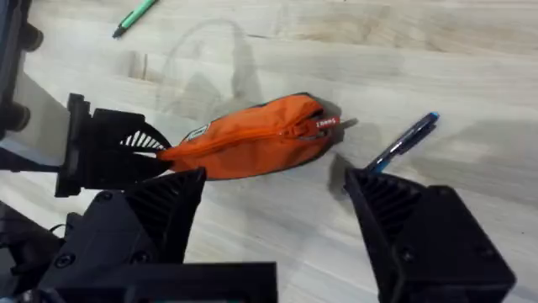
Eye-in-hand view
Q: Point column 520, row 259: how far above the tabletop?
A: around 0.0 cm
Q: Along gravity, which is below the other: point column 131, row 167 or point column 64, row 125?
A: point column 131, row 167
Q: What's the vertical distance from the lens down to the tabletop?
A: around 37.4 cm
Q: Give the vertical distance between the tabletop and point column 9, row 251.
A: around 15.4 cm
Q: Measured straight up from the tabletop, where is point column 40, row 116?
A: around 22.9 cm
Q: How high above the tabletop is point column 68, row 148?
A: around 19.5 cm
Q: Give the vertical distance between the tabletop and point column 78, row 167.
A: around 18.9 cm
